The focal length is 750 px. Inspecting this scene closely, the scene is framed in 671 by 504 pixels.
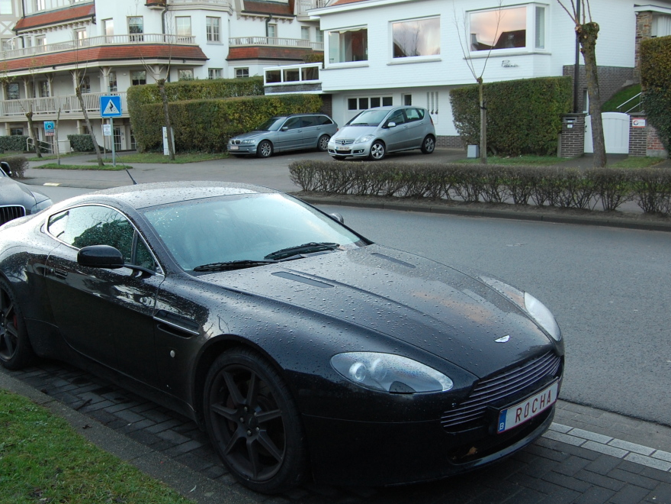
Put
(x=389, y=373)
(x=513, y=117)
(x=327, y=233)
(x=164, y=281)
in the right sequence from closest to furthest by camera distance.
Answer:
(x=389, y=373)
(x=164, y=281)
(x=327, y=233)
(x=513, y=117)

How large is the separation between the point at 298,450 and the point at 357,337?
24.1 inches

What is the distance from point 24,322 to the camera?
5742 mm

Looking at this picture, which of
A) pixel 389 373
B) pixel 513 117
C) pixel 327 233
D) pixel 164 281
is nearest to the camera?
pixel 389 373

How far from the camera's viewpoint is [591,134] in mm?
24770

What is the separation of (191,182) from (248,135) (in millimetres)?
25182

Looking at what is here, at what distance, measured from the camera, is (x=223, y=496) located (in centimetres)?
370

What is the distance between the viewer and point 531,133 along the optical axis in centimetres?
2420

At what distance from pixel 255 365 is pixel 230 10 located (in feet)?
162

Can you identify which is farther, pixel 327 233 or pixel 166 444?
pixel 327 233

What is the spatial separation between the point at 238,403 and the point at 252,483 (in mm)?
407

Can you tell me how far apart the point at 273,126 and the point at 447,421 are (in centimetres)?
2847

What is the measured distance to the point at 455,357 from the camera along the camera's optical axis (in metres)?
3.66

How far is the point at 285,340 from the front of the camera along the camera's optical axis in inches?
146

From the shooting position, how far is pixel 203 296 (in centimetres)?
420

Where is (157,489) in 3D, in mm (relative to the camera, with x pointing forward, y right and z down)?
(3647, -871, 1162)

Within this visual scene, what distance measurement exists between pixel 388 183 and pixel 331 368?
41.3ft

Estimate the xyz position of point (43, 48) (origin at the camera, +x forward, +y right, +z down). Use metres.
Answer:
(49.36, -19.54, -13.58)

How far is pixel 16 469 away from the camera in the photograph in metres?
3.85

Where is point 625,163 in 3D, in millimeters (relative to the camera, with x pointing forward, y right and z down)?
(21095, 7917, -2430)

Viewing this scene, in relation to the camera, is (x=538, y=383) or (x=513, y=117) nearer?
(x=538, y=383)

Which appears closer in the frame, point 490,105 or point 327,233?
point 327,233

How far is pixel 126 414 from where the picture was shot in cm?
502
